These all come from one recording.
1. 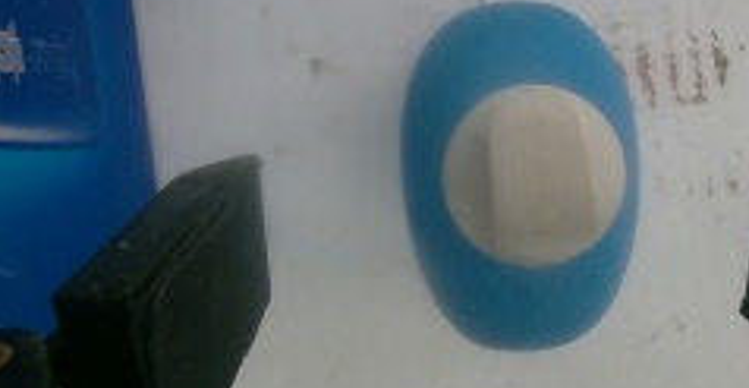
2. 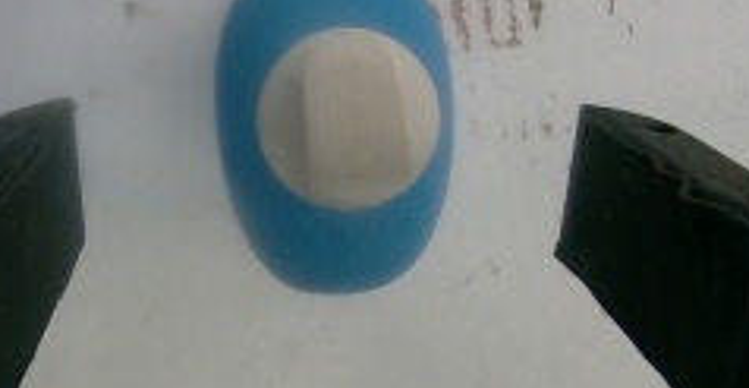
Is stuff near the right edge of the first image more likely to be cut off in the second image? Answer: No
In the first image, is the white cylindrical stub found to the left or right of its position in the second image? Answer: Right
